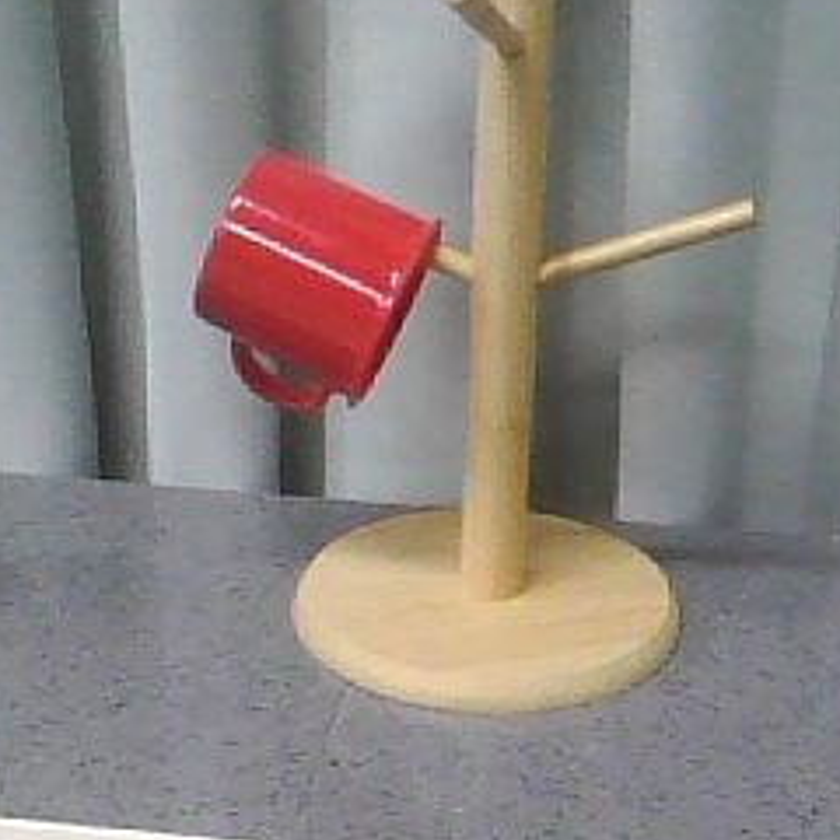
- If a laser pointer held at the wooden mug tree at (491, 607) put its dot on the red mug at (313, 274), in which direction across the image was it shining, left or right?
= left
- The arm nudges the wooden mug tree at (491, 607) directly toward the red mug at (313, 274). In which image direction does the wooden mug tree at (491, 607) move, left or right?
= left
- In a coordinate system for this image where y increases upward, would the red mug at (313, 274) get a higher y value than the wooden mug tree at (491, 607)?
= yes
